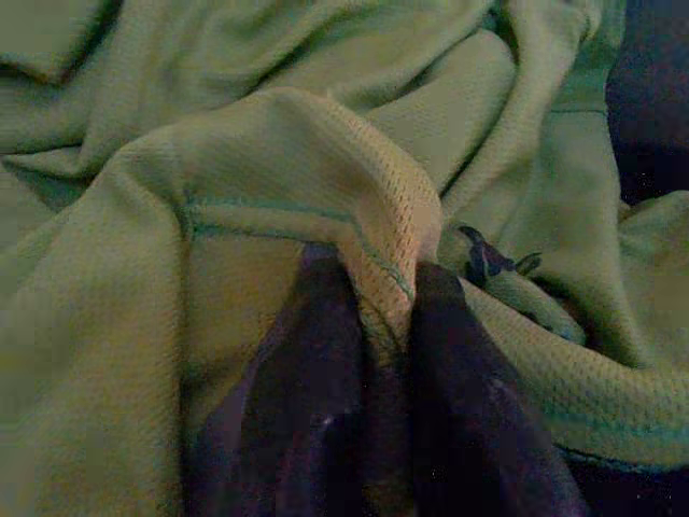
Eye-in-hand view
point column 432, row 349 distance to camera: 6.2 centimeters
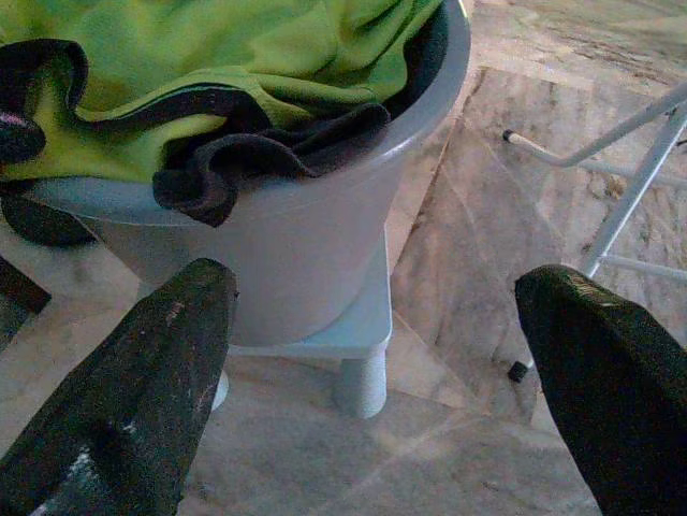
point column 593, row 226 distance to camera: 91.0 centimeters
